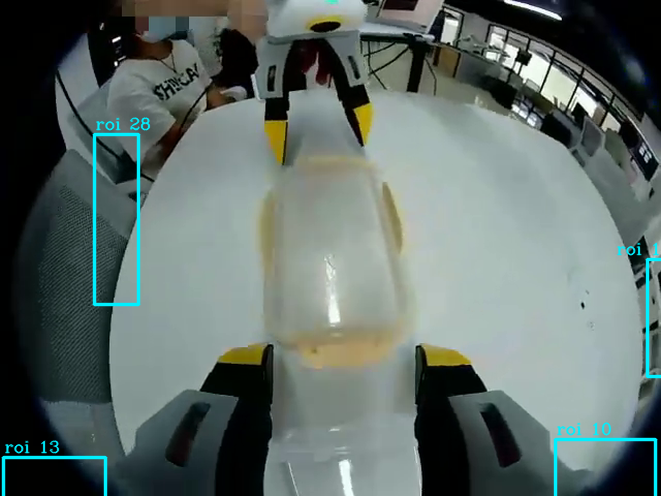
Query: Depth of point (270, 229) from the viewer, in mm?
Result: about 190 mm
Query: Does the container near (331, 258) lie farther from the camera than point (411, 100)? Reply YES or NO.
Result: NO
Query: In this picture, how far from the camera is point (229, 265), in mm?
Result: about 173 mm
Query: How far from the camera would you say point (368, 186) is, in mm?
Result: about 217 mm
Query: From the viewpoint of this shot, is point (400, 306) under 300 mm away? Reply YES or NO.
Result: YES
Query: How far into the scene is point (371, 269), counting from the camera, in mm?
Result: about 173 mm
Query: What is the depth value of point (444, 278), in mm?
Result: about 169 mm
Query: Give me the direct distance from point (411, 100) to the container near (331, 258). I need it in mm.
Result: about 389 mm
